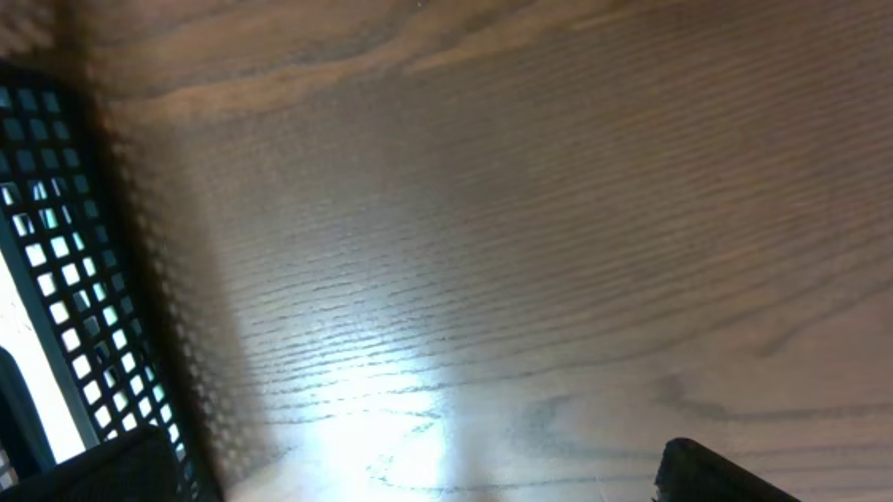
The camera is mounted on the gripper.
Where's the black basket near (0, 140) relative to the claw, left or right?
Left
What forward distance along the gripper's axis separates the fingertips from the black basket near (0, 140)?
4.8 inches
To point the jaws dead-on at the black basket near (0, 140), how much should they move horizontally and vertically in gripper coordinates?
6.1 inches to the left and 1.6 inches up
